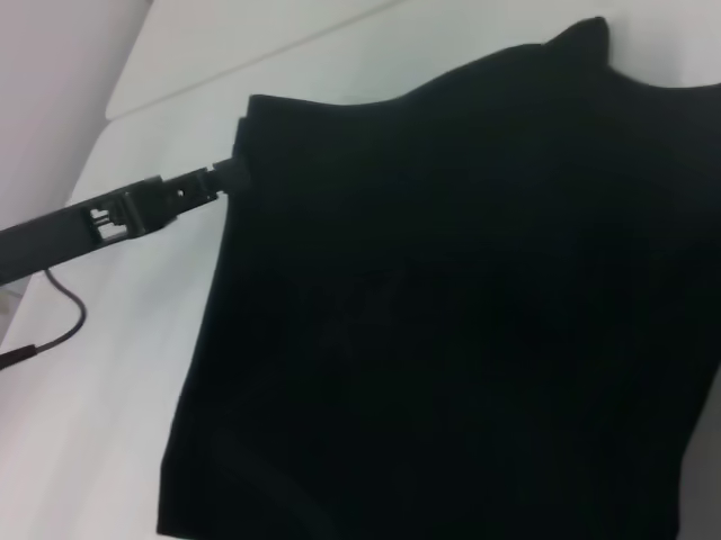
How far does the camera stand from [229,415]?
0.360 meters

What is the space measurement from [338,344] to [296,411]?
0.038 meters

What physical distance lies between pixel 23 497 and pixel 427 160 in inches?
16.49

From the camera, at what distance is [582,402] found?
0.787 feet

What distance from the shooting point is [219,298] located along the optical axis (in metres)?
0.377

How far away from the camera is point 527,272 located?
27.5 cm

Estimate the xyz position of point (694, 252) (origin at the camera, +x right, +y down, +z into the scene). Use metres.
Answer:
(0.112, -0.007, 0.236)

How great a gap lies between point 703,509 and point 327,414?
164 millimetres

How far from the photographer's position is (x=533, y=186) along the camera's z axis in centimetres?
28.9

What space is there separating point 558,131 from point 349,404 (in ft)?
0.498

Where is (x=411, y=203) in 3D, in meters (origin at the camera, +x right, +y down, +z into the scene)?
(0.022, -0.034, 0.330)

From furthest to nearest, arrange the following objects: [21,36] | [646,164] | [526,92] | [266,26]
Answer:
[21,36] → [266,26] → [526,92] → [646,164]

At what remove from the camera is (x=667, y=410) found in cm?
22.4

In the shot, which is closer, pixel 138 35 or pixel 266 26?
pixel 266 26

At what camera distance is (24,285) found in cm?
81.0

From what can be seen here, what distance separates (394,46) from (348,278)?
17.1 cm

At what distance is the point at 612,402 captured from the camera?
23.4 cm

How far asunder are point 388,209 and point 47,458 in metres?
0.362

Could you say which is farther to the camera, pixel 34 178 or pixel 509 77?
pixel 34 178

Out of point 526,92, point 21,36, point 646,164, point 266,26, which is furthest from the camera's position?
point 21,36

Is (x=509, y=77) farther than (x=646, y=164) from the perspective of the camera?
Yes

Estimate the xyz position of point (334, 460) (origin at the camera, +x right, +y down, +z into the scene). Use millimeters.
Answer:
(-15, 84, 306)

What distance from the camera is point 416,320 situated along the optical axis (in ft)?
0.995
